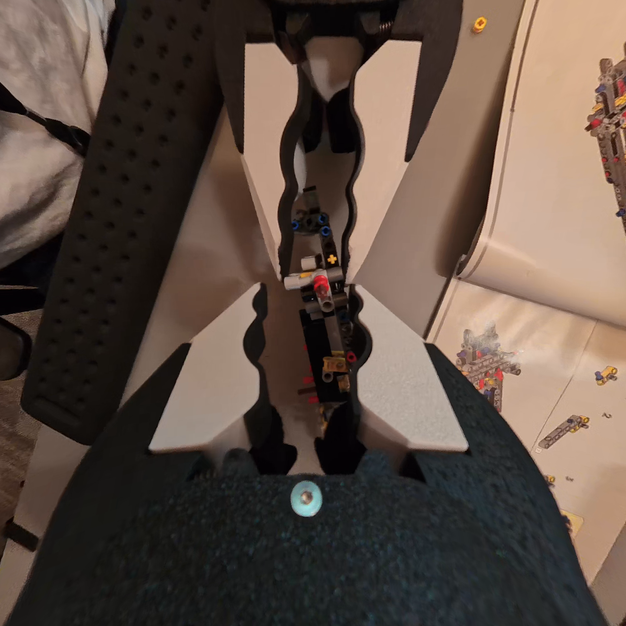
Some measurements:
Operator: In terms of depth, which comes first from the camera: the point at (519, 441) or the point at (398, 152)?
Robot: Closer: the point at (519, 441)
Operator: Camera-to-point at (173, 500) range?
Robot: 49 millimetres, roughly.
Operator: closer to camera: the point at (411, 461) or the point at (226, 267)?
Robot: The closer one is the point at (411, 461).
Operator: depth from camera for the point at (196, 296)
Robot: Depth: 255 millimetres.
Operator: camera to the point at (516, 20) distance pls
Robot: 197 millimetres or so.
